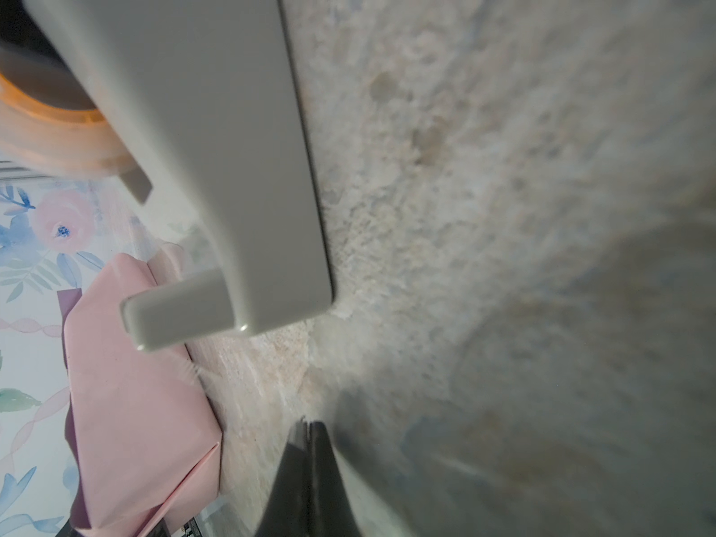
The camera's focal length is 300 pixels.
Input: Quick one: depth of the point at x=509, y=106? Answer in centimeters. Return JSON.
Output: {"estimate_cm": 4.6}
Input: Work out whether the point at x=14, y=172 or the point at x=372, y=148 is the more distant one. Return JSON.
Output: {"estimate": "point at x=14, y=172"}
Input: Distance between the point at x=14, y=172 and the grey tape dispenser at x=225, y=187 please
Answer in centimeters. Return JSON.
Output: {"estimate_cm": 90.4}
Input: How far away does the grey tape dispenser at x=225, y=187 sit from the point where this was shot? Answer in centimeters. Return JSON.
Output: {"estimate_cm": 6.0}
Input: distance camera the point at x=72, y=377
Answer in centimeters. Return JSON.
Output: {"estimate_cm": 18.3}
